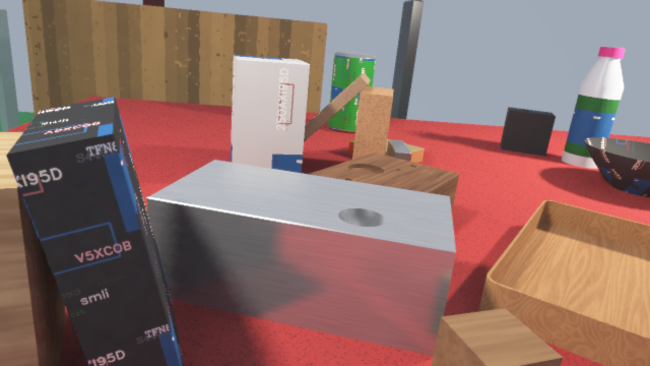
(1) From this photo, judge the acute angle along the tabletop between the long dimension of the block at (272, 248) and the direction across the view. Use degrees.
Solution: 12
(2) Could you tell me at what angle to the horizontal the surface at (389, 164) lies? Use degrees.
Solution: 0
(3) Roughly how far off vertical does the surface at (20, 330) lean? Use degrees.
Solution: 0
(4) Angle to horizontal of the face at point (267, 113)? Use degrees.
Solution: 90
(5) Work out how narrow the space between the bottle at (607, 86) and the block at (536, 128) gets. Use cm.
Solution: 2.2
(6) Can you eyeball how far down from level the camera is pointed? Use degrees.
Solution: 18
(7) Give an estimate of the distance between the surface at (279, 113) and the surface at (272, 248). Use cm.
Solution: 22.8
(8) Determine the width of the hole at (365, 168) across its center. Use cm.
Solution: 3.1
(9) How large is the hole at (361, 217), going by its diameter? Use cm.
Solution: 2.6
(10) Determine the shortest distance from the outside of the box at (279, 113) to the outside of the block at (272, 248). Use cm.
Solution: 11.7
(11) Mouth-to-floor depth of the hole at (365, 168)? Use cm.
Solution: 0.4
